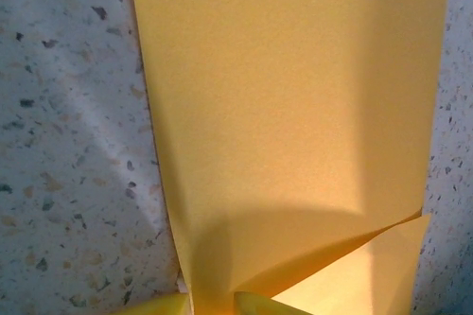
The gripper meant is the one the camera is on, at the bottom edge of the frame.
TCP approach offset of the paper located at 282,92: 2.7 cm.
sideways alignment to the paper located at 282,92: Right 1.8 cm.
